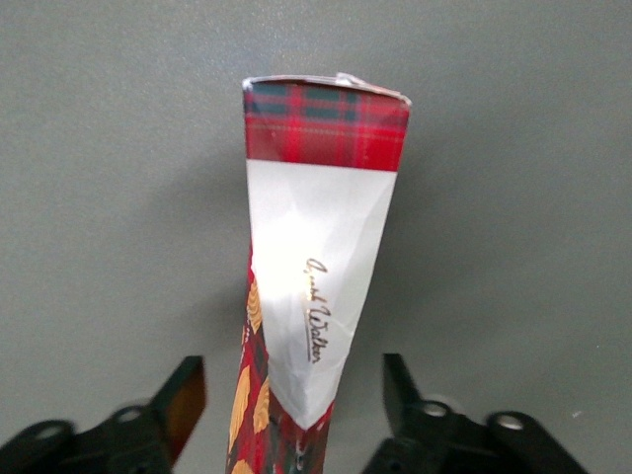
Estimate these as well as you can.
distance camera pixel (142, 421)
10.6 centimetres
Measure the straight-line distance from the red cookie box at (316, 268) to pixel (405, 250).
12.6 centimetres
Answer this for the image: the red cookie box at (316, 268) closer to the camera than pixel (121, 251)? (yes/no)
yes
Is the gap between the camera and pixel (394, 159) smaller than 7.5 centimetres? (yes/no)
no
